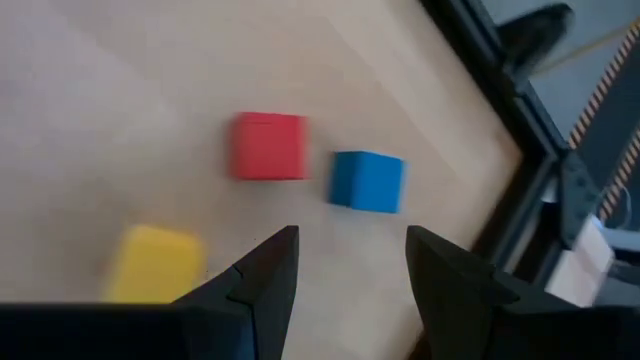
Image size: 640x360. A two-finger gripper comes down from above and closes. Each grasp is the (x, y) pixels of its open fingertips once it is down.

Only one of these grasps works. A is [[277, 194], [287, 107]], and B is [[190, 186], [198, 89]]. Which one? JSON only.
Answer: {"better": "A", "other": "misses"}

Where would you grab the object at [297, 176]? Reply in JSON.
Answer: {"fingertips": [[207, 146], [308, 150]]}

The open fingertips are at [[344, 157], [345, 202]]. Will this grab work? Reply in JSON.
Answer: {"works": false, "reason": "too_narrow"}

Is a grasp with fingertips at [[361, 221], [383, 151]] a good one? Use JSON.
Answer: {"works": true}

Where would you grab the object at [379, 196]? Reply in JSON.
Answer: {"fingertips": [[343, 124], [345, 235]]}

